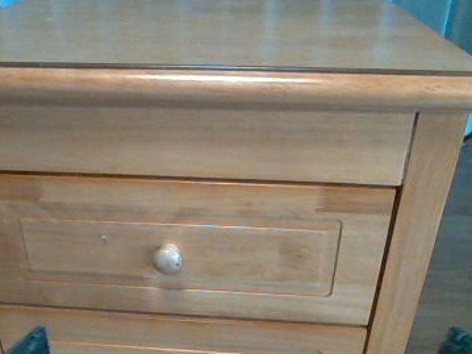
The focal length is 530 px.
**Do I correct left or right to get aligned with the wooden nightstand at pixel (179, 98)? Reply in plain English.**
Confirmed: left.

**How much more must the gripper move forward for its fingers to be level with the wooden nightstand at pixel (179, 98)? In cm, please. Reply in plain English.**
Roughly 30.2 cm.

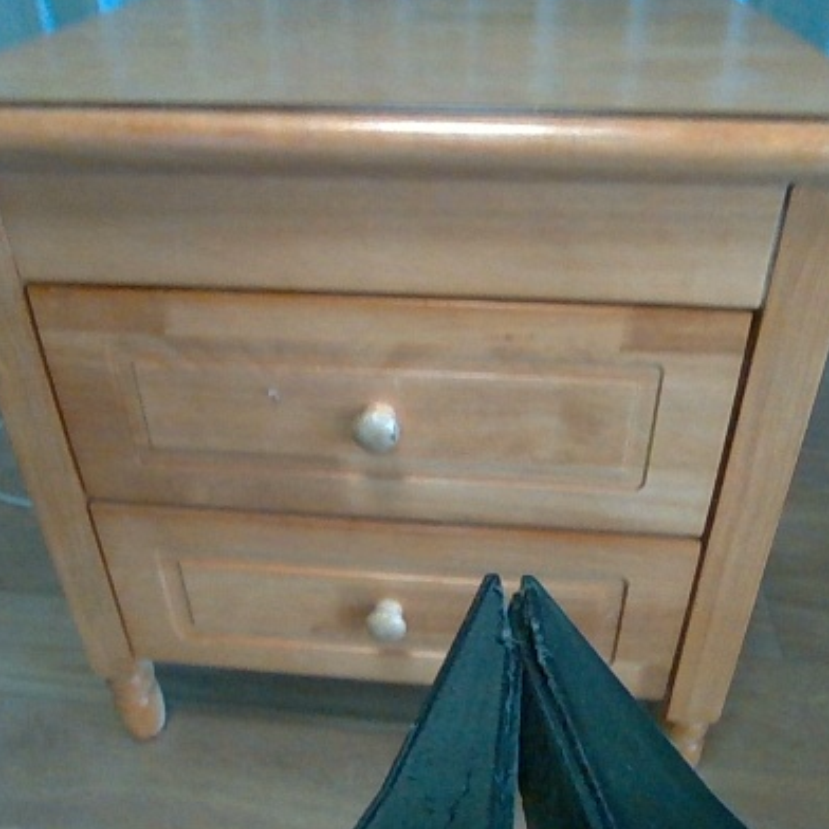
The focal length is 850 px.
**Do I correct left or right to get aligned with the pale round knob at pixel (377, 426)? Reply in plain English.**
Confirmed: left.

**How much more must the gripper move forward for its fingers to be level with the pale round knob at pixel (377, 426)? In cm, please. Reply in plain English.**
Roughly 30.9 cm.

